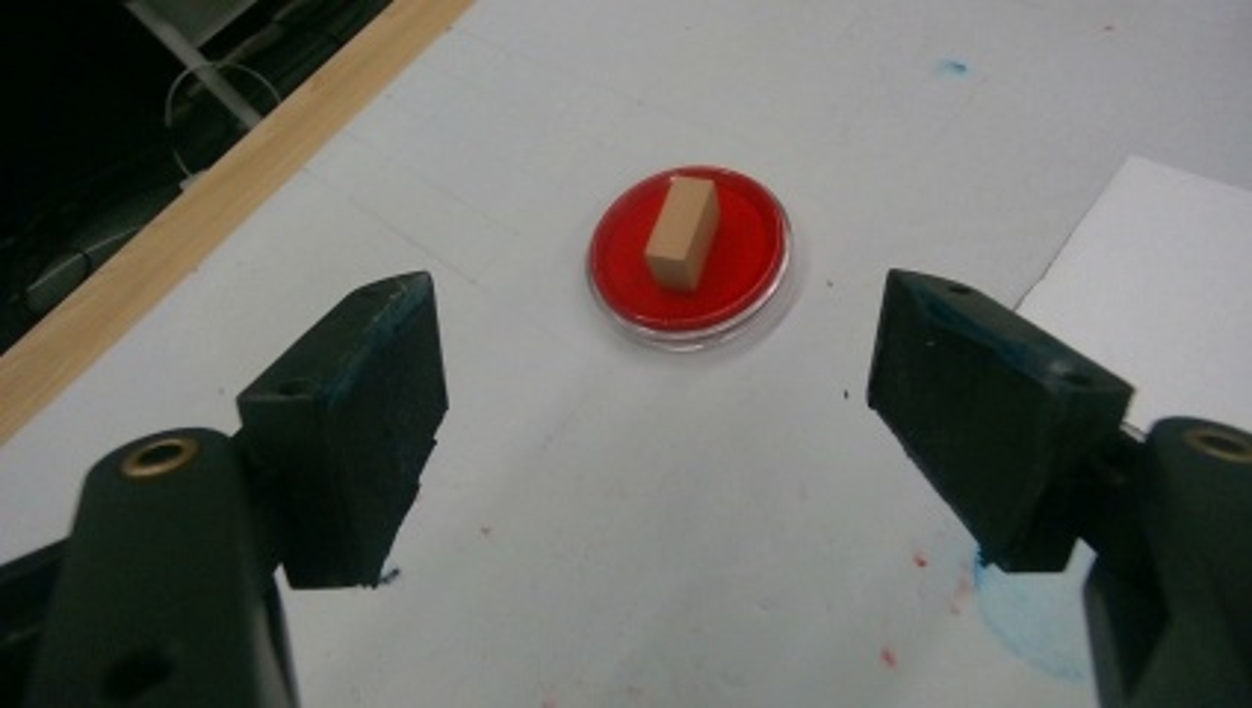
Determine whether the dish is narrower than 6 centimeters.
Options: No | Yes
No
